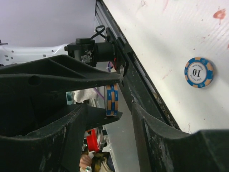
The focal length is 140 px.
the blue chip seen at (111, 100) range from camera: 0.14 m
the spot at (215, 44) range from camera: 0.16 m
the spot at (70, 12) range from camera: 0.61 m
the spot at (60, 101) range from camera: 0.18 m
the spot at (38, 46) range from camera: 0.67 m
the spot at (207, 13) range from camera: 0.16 m
